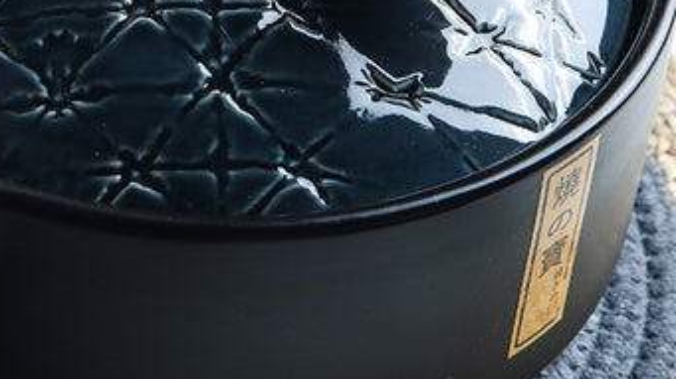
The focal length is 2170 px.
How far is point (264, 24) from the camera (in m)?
0.507
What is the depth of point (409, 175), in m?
0.489
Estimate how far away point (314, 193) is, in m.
0.484
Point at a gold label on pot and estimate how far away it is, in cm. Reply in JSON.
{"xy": [554, 247], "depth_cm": 51.0}
